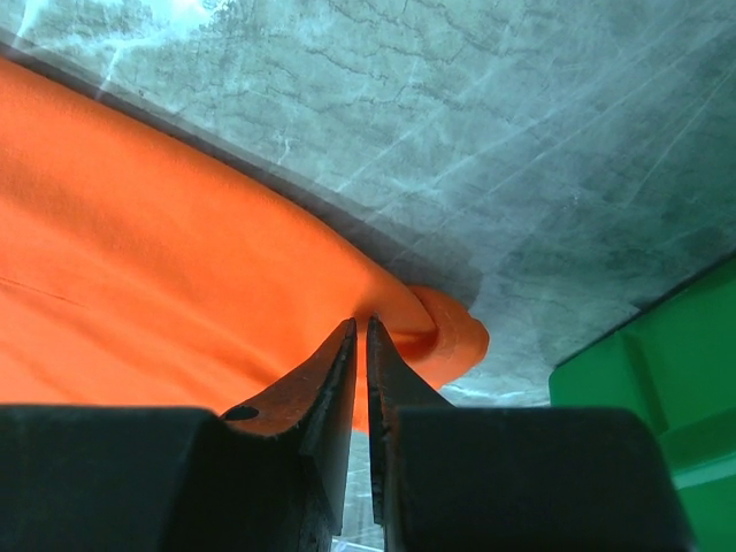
The gripper must shift which way to line up with the bright orange cloth t-shirt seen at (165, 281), left or right?
Answer:
left
how far is the bright orange cloth t-shirt in front of gripper along the direction its pointing
[inches]
Answer:
approximately 0.7 inches
